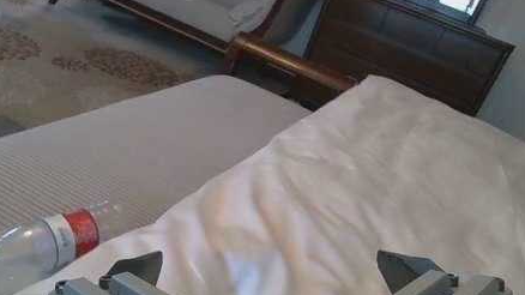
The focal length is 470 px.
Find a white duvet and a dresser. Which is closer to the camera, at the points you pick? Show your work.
White duvet: pixel (385, 169), depth ~ 80.8 cm
Dresser: pixel (369, 32), depth ~ 287.1 cm
Depths: 80.8 < 287.1
Closer to the camera: white duvet
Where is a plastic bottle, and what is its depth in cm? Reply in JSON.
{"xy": [36, 248], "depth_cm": 55.2}
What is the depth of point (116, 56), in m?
2.787
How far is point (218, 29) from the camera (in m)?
2.965
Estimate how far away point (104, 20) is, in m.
3.357
